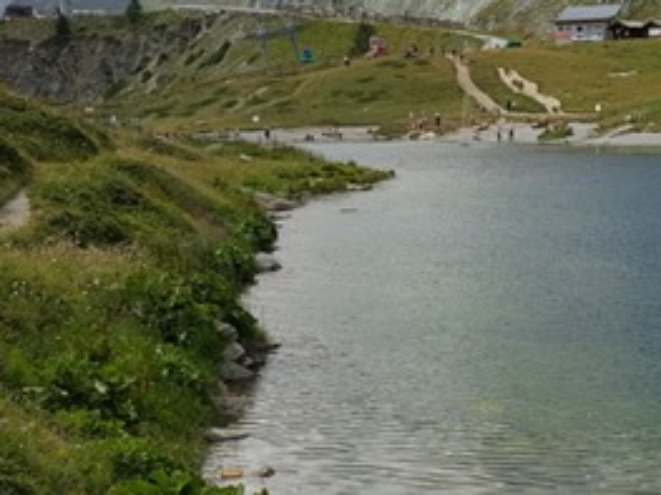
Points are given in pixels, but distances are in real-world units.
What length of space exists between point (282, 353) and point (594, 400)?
961cm

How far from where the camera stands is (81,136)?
60.6m

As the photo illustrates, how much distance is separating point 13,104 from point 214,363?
116ft

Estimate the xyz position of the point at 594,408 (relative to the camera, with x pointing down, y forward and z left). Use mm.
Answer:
(3600, 26513, -5867)

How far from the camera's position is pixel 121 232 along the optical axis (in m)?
40.4

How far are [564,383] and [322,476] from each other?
8.73 m

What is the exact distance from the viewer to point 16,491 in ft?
45.2

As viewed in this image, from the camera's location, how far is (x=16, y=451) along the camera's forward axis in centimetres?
1559

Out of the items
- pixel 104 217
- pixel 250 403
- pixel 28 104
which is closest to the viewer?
pixel 250 403

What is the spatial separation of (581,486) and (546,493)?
772mm

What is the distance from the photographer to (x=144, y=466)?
59.8ft

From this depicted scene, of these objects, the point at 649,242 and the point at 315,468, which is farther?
the point at 649,242

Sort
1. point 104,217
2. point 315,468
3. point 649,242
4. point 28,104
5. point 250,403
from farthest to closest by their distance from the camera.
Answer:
point 28,104 → point 649,242 → point 104,217 → point 250,403 → point 315,468

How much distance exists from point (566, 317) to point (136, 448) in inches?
818

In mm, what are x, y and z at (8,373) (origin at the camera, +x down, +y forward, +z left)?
(2489, 21921, 6346)

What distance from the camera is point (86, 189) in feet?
147

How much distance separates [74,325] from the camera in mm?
26581

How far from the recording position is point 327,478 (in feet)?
72.8

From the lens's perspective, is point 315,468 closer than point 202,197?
Yes

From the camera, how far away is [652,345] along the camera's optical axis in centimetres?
3265

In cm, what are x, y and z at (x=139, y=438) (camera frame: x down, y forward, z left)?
(359, 2121, 360)

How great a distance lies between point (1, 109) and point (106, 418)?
128 feet
